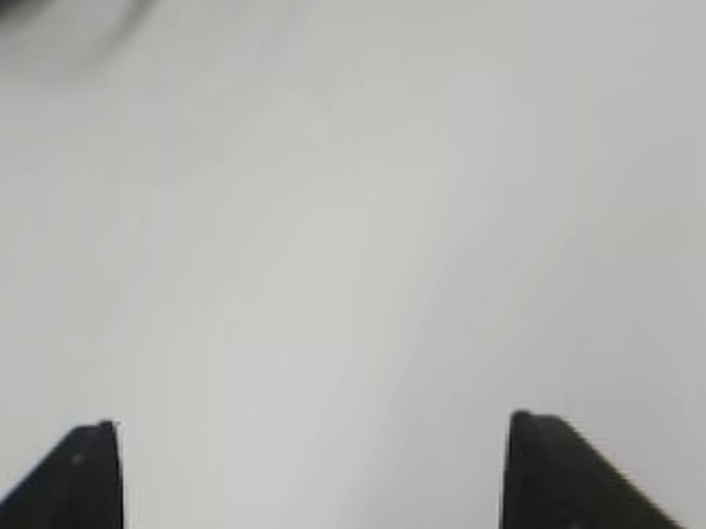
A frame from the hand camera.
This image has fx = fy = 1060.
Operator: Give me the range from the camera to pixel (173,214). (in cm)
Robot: Close to 41.4 cm.
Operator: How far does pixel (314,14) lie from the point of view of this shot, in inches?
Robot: Depth: 18.7 in.
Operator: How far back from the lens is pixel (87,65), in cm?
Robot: Somewhere near 45.6 cm.
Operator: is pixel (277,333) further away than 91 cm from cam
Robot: Nope
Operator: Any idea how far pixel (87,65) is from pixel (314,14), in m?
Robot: The distance is about 0.103 m.
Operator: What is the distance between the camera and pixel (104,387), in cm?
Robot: I'd say 37.2 cm.
